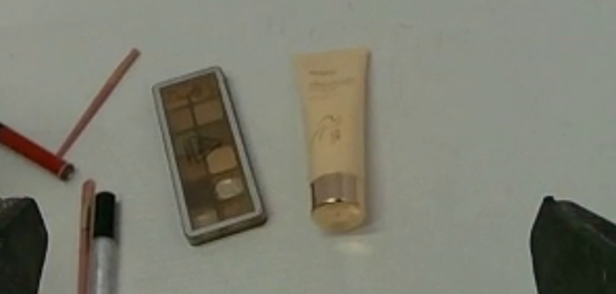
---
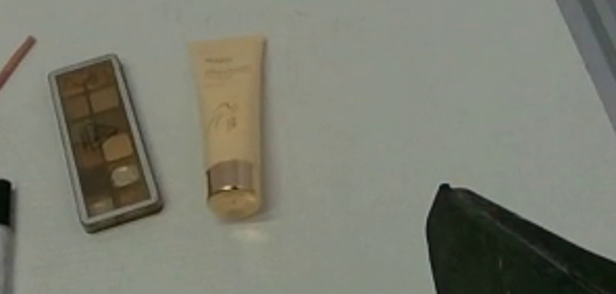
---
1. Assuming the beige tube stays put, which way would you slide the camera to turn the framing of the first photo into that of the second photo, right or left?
right
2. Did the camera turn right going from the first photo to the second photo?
yes
